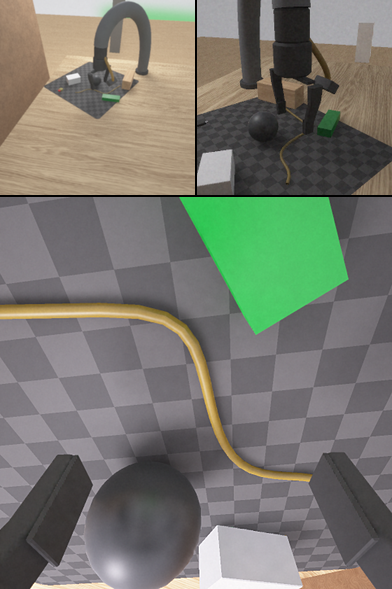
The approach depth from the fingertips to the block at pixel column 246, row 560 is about 1.7 centimeters.
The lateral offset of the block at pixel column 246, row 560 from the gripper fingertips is 4.3 centimeters to the right.
